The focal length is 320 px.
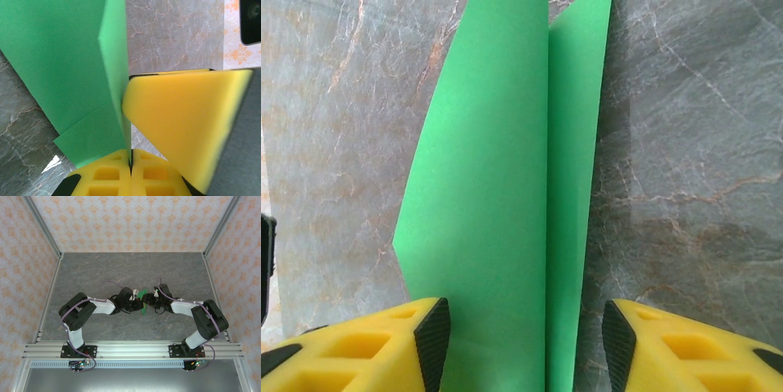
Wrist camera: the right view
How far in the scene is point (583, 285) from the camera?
11.8cm

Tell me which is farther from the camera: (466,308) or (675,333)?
(466,308)

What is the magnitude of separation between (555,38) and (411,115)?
116 millimetres

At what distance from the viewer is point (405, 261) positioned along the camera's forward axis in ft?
0.329

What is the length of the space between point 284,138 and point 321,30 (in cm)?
21.0

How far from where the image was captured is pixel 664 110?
9.4 cm

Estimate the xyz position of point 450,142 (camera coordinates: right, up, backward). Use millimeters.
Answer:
(-23, 16, -98)

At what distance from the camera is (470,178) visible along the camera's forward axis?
0.098 meters

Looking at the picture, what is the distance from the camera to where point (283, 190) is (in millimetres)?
463

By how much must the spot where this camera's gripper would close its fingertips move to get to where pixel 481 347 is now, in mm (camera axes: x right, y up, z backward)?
(-15, -15, -10)

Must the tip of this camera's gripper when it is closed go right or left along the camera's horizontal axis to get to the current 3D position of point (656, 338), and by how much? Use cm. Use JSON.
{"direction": "right", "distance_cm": 2.8}

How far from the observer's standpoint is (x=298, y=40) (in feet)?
1.156

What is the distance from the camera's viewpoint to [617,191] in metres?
0.106

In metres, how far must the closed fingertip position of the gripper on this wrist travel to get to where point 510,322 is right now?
0.014

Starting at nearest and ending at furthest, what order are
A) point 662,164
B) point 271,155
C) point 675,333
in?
point 675,333 → point 662,164 → point 271,155

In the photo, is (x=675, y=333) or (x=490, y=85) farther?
(x=490, y=85)

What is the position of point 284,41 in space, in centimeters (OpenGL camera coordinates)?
(-30.2, 19.0, -39.6)

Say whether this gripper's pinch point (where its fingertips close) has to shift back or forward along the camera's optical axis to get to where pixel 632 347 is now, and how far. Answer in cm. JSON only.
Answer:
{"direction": "back", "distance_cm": 2.4}

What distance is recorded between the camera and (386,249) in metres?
0.233

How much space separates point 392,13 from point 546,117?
161 mm

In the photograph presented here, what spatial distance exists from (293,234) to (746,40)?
53.5cm

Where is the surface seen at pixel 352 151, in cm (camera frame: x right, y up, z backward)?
(-14.6, 3.5, -26.6)

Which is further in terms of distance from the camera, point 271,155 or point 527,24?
point 271,155

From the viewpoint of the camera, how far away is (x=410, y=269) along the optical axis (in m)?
0.100

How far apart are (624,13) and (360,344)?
11.8 cm

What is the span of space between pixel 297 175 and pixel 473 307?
40.7cm

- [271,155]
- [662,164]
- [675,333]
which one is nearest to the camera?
[675,333]
